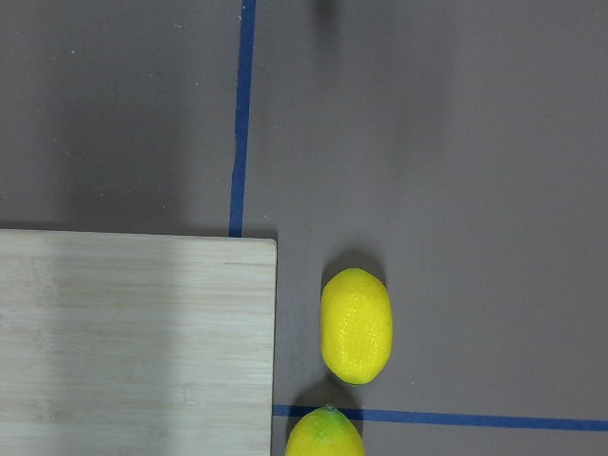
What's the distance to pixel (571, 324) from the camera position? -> Approximately 0.357 meters.
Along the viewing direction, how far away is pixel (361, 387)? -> Roughly 0.358 meters from the viewpoint.
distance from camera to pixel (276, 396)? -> Pixel (276, 396) sits about 0.358 meters away.
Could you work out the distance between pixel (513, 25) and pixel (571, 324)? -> roughly 0.237 meters
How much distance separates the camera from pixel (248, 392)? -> Maybe 0.347 meters.
